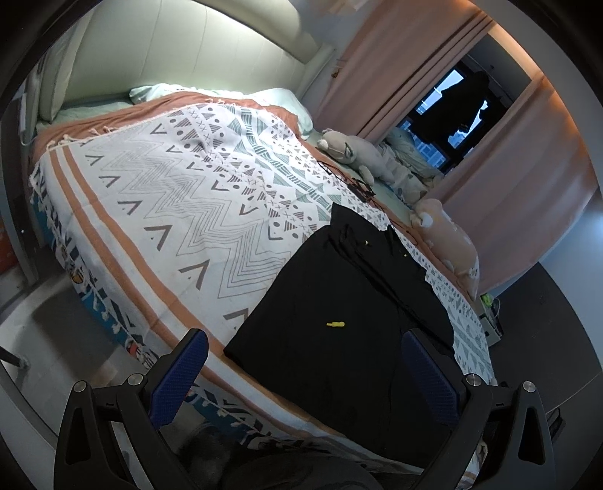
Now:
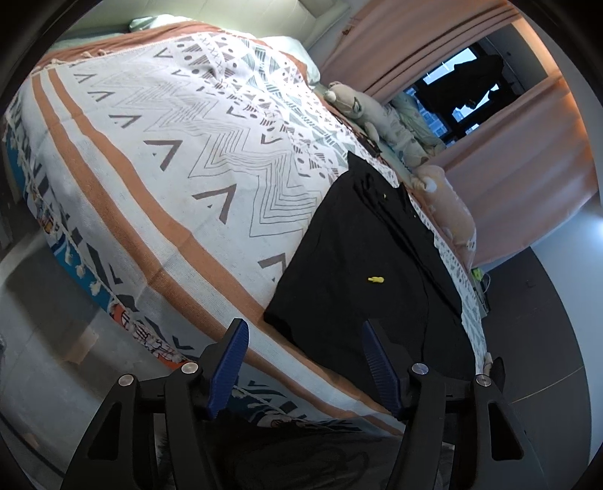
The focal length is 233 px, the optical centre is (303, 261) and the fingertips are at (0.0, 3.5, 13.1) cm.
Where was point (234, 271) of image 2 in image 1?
[204, 322]
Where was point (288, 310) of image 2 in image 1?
[244, 349]
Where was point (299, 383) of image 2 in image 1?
[253, 402]
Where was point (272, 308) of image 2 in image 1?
[230, 348]
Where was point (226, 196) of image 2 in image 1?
[201, 269]
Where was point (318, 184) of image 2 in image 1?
[289, 244]
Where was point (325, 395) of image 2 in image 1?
[276, 414]
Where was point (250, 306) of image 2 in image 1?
[215, 345]
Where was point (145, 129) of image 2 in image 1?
[145, 216]
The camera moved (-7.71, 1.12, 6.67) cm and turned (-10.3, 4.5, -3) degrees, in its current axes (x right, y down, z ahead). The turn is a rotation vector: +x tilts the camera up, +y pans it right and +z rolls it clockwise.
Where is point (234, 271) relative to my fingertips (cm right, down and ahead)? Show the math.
In image 1: (204, 322)
Lens distortion: too large to triangulate
Depth by eye ≈ 16.3 cm
Right of the camera ≈ -5.0 cm
Down from the camera ≈ 0.7 cm
Offset = (right, down, depth) - fingertips = (-5.0, 0.7, 16.3) - (0.0, 3.5, 13.1) = (-5.0, -2.8, 3.2) cm
Would closing now pinch that exact spot? no
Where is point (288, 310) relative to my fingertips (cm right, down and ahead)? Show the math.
In image 1: (244, 349)
Lens distortion: too large to triangulate
Depth by eye ≈ 17.1 cm
Right of the camera = (x - centre x) × depth / focal length = (288 - 303) × 17.1 / 233 = -1.1 cm
Down from the camera = (y - centre y) × depth / focal length = (310 - 261) × 17.1 / 233 = 3.6 cm
Offset = (right, down, depth) - fingertips = (-1.1, 3.6, 17.1) - (0.0, 3.5, 13.1) = (-1.1, 0.1, 4.0) cm
Would closing now pinch that exact spot? no
